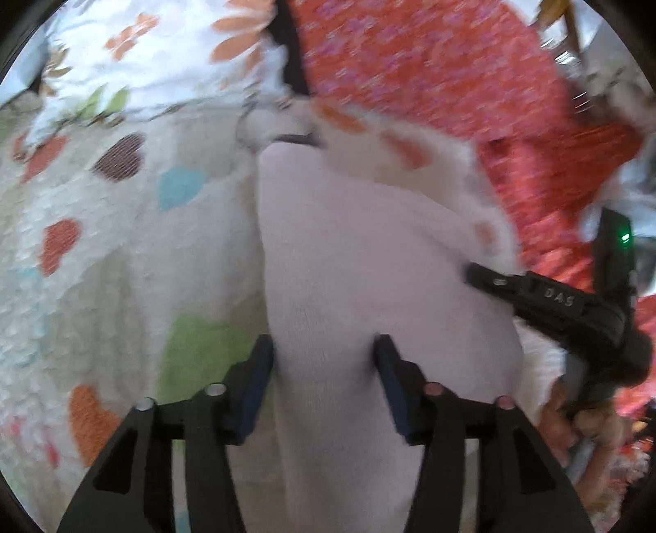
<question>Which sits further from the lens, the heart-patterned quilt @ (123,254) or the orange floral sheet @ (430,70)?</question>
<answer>the orange floral sheet</answer>
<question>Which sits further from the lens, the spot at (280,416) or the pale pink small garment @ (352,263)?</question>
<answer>the pale pink small garment @ (352,263)</answer>
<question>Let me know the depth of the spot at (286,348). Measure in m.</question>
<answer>0.118 m</answer>
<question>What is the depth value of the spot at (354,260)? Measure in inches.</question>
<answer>6.2 in</answer>
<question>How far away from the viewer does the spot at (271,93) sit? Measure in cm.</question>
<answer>29.1 cm</answer>
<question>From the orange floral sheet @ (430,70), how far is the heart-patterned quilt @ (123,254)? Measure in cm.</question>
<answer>53.5 cm</answer>
